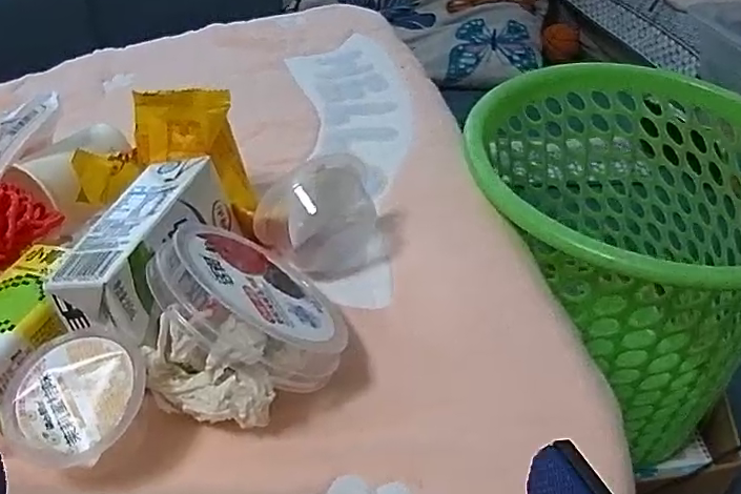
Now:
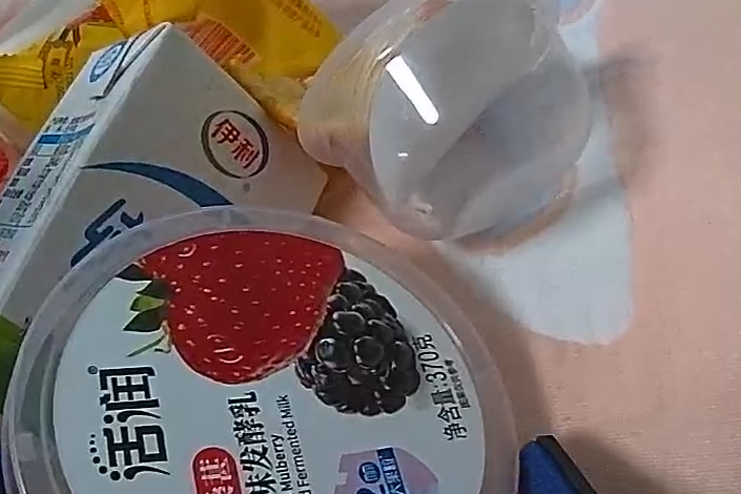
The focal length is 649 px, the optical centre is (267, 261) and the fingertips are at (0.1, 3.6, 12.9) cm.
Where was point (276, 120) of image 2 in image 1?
[237, 212]
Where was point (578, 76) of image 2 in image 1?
[373, 216]
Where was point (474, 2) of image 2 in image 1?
[336, 170]
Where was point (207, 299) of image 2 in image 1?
[229, 251]
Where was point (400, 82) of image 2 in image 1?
[302, 199]
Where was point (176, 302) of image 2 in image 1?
[218, 248]
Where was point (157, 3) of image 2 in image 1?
[176, 152]
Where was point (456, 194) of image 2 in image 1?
[308, 259]
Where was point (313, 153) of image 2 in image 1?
[255, 227]
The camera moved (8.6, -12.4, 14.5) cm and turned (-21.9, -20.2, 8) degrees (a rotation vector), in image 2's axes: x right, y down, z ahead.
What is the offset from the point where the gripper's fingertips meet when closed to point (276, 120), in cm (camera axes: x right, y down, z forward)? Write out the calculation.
Match in image 1: (237, 212)
Lens distortion: small
With the camera's turn undone = (237, 212) rotated by (21.9, 20.2, -8) degrees = (457, -82)
Disparity in y = -82 - 120 = -202 px
Pixels from centre = -82 - 261 = -343 px
Depth = (focal length · move down - pixels from centre · move ahead) / disparity = (649 · (-12.4) - (-343) · 14.5) / (-202) = (-8047.6 - (-4973.5)) / (-202) = -3074.1 / (-202) = 15.2 cm
Right of the camera = (x - centre x) · depth / focal length = (276 - 267) · 15.2 / 649 = 0.2 cm
Down from the camera = (y - centre y) · depth / focal length = (120 - 261) · 15.2 / 649 = -3.3 cm
Offset = (right, down, depth) - fingertips = (0.2, -3.3, 15.2) - (0.1, 3.6, 12.9) = (0.1, -6.9, 2.3) cm
Would closing now pinch that exact spot? no
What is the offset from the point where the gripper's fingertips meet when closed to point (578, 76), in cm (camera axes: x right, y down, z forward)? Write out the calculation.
Match in image 1: (373, 216)
Lens distortion: too large to triangulate
Depth ≈ 12.0 cm
Right of the camera ≈ 6.5 cm
Down from the camera ≈ -3.9 cm
Offset = (right, down, depth) - fingertips = (6.5, -3.9, 12.0) - (0.1, 3.6, 12.9) = (6.4, -7.5, -0.9) cm
Would closing now pinch that exact spot? no
